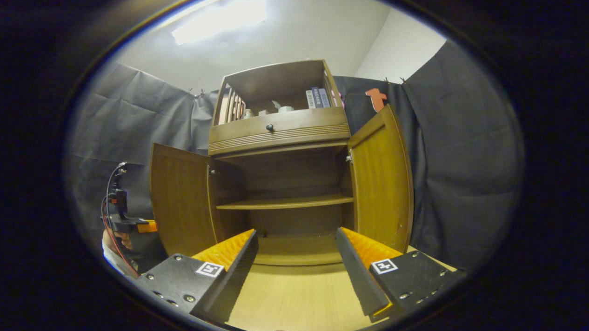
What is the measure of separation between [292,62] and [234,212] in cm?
93.4

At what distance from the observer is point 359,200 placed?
429 millimetres

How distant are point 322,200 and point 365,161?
23.2 centimetres

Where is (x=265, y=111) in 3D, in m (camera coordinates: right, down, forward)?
(-0.166, -0.353, 0.789)

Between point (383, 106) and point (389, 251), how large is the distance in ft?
3.905

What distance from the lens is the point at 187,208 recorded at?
35.8cm

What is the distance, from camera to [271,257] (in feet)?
1.767

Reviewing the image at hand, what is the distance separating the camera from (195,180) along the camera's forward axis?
0.419 meters

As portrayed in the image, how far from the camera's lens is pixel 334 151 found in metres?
0.633

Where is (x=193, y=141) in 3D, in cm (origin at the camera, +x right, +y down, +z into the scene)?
(-66.9, -18.9, 80.6)

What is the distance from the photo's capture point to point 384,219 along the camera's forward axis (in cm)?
26.5

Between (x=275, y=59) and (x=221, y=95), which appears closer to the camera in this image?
(x=221, y=95)

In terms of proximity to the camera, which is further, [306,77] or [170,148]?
[306,77]

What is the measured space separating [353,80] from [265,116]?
964mm

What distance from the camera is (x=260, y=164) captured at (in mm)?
827

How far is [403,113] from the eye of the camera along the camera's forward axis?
2.815ft

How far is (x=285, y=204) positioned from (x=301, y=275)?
0.337 m

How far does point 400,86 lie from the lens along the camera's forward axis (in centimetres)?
91.4

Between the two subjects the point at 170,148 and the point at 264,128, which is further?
the point at 264,128

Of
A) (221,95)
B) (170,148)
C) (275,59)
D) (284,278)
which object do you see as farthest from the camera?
(275,59)

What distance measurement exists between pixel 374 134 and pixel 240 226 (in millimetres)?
740

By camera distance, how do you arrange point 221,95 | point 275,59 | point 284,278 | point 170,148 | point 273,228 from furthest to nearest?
1. point 275,59
2. point 273,228
3. point 221,95
4. point 284,278
5. point 170,148

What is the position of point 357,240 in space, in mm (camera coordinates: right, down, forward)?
(58, 77, 111)
